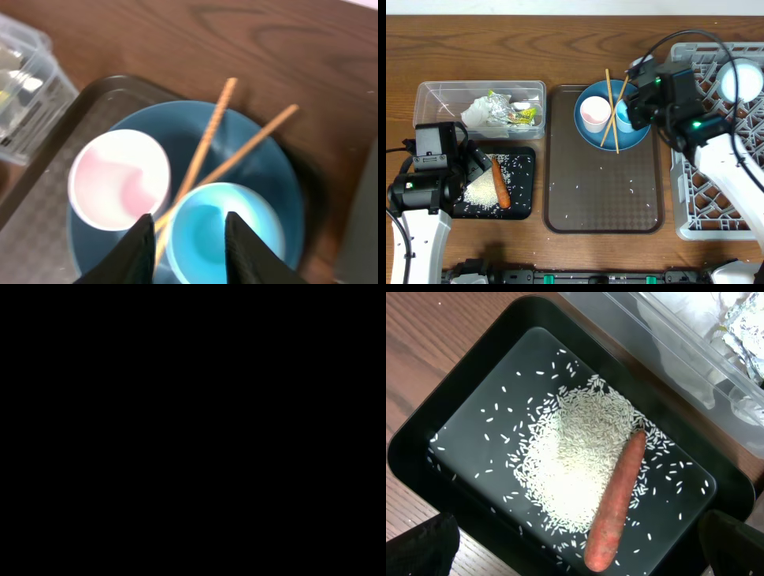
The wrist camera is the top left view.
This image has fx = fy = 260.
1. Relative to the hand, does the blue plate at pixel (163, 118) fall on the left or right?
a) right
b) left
b
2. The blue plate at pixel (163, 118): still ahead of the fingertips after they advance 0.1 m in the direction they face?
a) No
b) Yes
b
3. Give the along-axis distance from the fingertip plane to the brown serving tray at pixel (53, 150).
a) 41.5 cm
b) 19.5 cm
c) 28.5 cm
b
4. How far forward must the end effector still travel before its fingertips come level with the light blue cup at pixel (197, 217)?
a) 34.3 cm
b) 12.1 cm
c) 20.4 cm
b
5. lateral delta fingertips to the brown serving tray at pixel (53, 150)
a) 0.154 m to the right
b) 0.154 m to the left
b
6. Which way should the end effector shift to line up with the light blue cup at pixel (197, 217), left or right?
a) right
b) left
a
